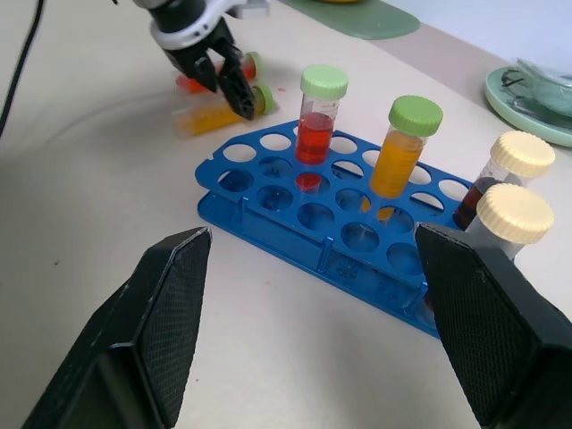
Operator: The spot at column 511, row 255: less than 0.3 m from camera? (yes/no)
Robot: Yes.
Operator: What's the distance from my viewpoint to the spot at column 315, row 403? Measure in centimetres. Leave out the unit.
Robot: 21.3
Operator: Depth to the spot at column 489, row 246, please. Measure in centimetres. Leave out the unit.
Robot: 7.6
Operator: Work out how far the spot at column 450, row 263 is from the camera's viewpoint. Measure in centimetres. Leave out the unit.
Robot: 8.2
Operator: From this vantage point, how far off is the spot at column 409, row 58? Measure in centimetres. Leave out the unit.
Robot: 56.8
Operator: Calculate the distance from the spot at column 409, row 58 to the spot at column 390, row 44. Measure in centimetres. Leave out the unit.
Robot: 5.3
